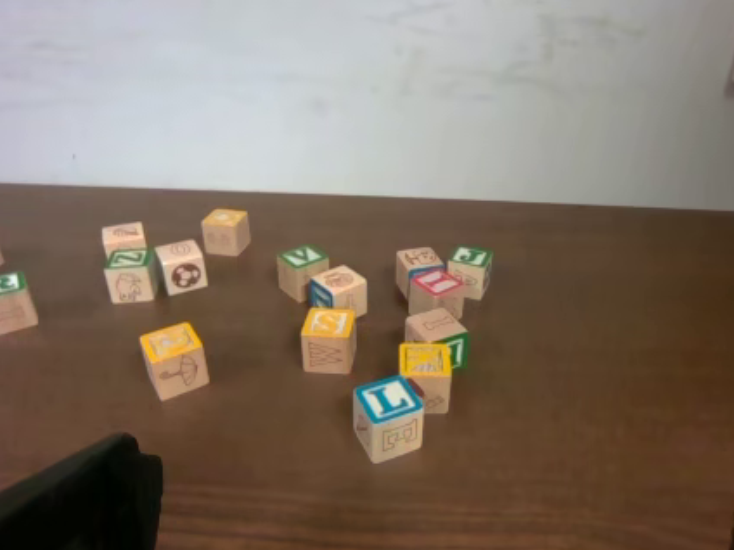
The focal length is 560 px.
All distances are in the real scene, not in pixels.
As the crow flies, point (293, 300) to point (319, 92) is 24.2cm.
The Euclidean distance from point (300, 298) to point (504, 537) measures 23.9cm.
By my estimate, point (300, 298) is 44.6cm from the camera.
